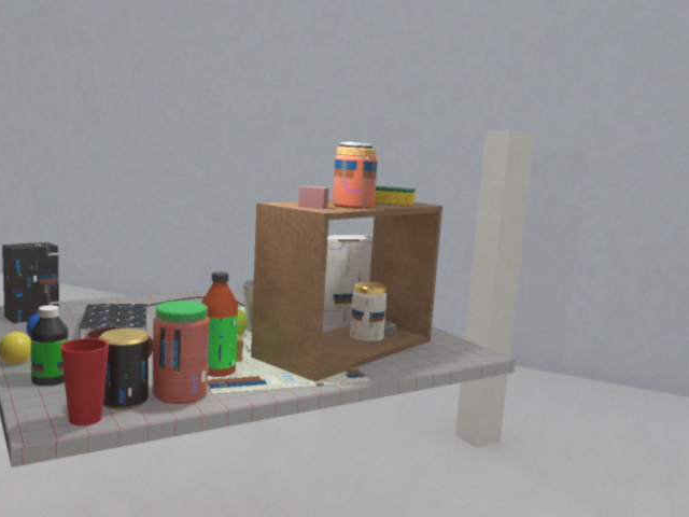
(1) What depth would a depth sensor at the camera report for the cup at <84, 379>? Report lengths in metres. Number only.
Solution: 0.89
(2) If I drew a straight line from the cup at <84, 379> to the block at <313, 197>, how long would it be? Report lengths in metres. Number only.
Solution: 0.50
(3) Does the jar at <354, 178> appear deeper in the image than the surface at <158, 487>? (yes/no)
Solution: No.
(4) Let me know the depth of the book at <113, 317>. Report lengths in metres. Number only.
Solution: 1.35
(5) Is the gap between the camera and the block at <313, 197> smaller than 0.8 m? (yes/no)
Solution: No.
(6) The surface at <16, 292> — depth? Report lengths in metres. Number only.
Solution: 1.35
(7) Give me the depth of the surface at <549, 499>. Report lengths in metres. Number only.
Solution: 2.27
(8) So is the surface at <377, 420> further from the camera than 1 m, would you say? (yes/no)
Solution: Yes.
